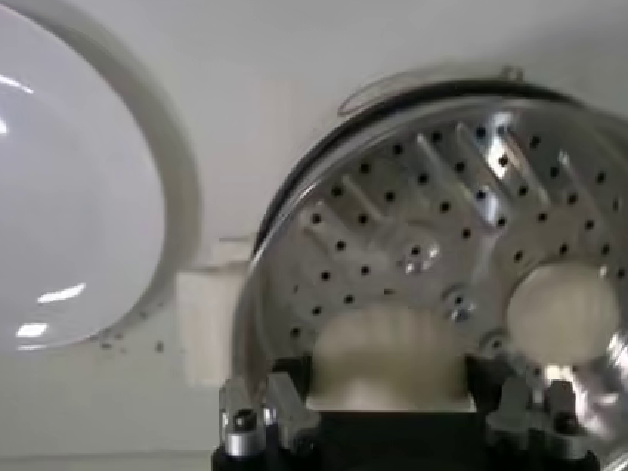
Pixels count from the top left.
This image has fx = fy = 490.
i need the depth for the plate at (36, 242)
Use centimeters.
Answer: 48.2 cm
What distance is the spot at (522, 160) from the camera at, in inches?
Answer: 11.5 in
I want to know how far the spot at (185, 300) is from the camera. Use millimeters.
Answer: 285 mm
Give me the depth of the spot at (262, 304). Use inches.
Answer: 13.2 in
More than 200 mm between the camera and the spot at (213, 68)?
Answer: yes
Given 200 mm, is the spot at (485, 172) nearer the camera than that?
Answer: no
